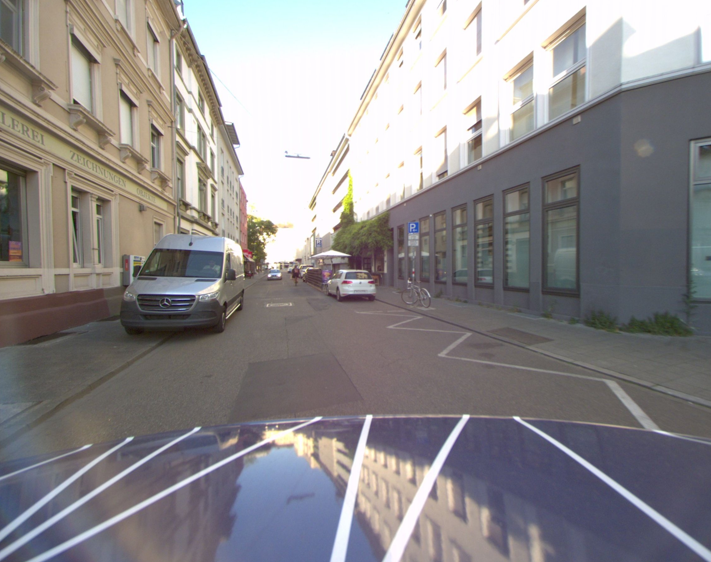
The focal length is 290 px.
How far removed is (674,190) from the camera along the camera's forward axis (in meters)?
5.21

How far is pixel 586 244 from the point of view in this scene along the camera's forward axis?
21.0ft

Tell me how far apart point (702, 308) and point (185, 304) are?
1046cm

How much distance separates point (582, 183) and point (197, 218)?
19.6 metres

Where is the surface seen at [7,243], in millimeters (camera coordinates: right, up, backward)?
(-7468, 815, -6533)

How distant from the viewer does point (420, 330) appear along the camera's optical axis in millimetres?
7587

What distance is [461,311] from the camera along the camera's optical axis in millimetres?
9891

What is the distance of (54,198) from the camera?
23.3ft

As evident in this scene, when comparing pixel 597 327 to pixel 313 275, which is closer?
pixel 597 327

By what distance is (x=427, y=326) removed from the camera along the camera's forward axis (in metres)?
8.21

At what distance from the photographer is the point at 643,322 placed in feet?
18.4

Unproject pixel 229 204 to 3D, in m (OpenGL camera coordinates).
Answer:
(-13.20, 8.07, -30.70)

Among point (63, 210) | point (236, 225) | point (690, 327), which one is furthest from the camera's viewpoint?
point (236, 225)

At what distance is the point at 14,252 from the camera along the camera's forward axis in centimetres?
644

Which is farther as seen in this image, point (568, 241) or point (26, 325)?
point (568, 241)

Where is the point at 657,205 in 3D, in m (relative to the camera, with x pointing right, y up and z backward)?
(6.01, 1.49, -5.35)

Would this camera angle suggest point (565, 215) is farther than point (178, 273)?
No

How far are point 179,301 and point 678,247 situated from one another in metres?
10.2

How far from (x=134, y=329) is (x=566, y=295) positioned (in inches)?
389

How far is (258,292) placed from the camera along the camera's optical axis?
20139 mm

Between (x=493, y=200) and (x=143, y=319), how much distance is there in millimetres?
10144

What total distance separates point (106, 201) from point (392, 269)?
14.4m

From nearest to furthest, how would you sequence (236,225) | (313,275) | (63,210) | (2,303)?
(2,303) < (63,210) < (313,275) < (236,225)
